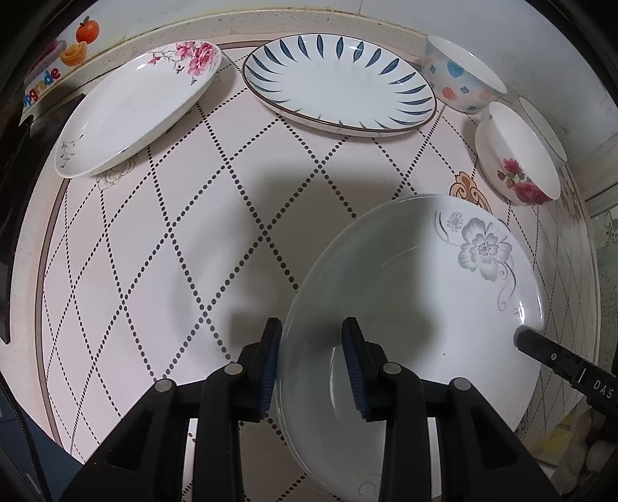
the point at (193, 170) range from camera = 154 mm.
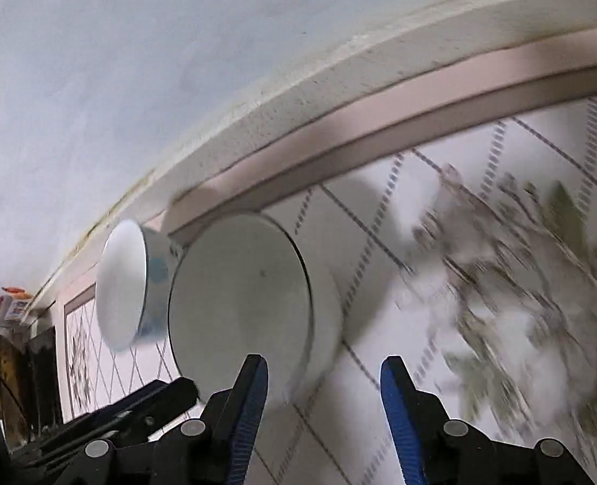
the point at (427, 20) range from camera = 156 mm.
